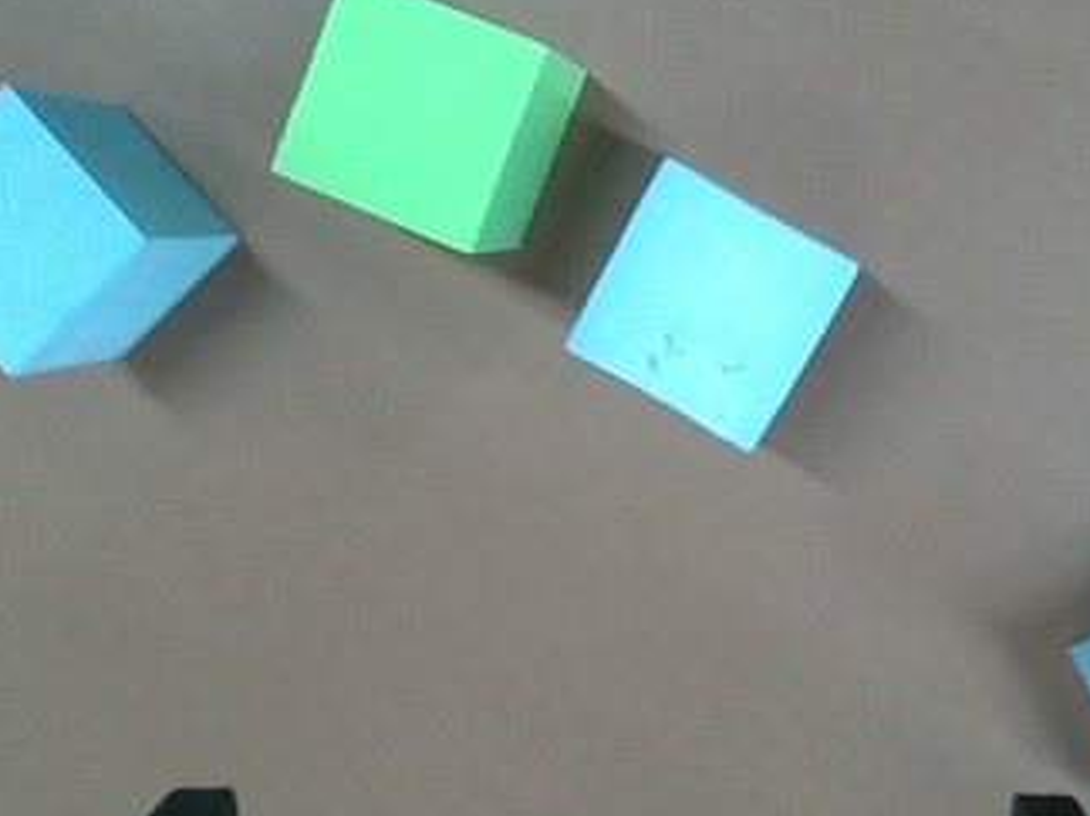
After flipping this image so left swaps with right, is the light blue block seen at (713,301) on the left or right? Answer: left
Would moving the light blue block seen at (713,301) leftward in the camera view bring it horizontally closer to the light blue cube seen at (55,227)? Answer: yes
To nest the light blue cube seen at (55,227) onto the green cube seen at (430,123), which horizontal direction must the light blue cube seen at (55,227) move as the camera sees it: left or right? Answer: right
